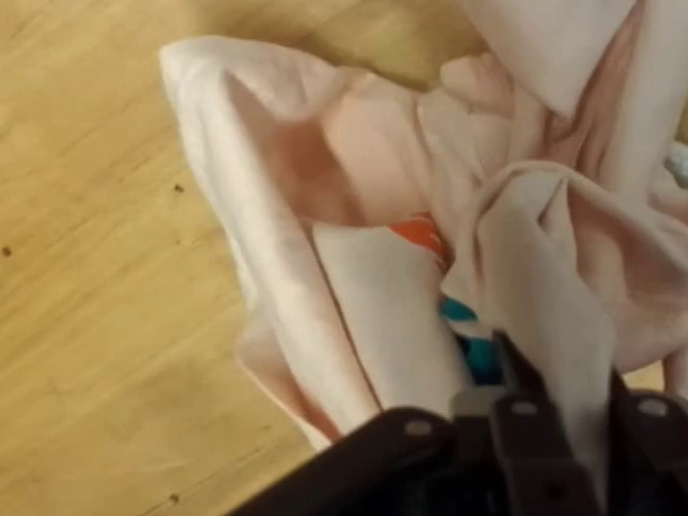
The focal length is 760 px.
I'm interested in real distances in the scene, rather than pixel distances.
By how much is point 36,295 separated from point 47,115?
95mm

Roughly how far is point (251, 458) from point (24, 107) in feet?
0.716

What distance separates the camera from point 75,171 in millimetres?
359

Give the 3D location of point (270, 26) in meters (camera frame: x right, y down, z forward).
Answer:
(-0.030, -0.097, 0.322)

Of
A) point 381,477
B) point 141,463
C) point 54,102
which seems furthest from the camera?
point 141,463

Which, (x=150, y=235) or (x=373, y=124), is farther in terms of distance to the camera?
(x=150, y=235)

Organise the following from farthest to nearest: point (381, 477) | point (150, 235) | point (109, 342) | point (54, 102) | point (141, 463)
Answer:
point (141, 463) → point (109, 342) → point (150, 235) → point (54, 102) → point (381, 477)

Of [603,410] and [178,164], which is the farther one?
[178,164]

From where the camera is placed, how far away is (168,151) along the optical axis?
351 mm

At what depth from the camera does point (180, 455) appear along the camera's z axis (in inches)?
17.16

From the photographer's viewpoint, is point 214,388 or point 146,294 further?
point 214,388

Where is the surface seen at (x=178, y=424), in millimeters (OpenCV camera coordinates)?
(-91, 92, 425)

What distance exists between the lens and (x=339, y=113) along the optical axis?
0.294 meters

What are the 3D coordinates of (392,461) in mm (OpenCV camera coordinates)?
(7, 30, 111)

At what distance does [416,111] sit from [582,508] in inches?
8.78

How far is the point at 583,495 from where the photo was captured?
9.5cm

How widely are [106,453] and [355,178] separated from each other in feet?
0.802

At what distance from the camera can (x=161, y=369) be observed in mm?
408

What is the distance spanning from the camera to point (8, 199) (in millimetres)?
369

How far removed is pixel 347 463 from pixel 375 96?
21.0 cm

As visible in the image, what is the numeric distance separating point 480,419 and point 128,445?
348 millimetres

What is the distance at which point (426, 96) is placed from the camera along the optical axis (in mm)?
301

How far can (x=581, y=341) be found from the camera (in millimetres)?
146
